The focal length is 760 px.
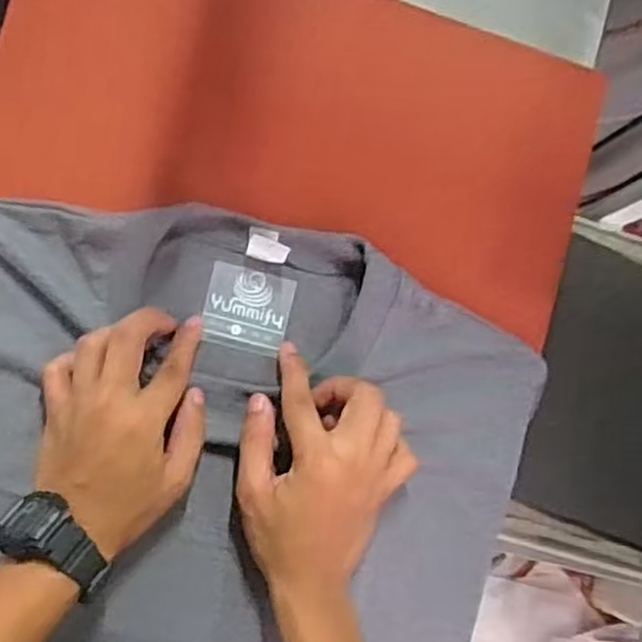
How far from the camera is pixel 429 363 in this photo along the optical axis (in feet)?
1.691

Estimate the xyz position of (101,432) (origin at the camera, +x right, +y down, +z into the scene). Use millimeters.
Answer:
(-124, 63, 413)

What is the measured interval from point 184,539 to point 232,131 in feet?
0.877

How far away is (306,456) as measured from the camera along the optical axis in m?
0.440

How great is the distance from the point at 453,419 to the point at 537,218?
5.83 inches

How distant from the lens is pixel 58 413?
43.0 centimetres

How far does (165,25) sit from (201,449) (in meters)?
0.279

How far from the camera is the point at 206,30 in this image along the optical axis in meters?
0.526

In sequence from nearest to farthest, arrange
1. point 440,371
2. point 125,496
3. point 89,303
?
point 125,496, point 89,303, point 440,371

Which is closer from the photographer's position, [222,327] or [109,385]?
[109,385]

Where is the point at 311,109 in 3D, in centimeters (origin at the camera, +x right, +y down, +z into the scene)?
(-1.0, -13.5, 52.9)

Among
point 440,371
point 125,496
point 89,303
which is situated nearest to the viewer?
point 125,496

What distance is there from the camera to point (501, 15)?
604 millimetres

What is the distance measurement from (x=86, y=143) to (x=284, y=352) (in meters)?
0.185

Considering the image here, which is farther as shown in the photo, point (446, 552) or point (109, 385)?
point (446, 552)

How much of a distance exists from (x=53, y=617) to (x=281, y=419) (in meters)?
0.179

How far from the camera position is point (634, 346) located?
0.730 meters

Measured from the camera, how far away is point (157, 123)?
0.508 m

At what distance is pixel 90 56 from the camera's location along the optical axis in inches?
19.73

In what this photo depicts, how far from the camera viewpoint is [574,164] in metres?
0.564

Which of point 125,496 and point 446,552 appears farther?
point 446,552

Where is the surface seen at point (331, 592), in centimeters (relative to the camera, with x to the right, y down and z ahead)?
(0.6, 15.8, 43.0)

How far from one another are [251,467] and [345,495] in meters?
0.058
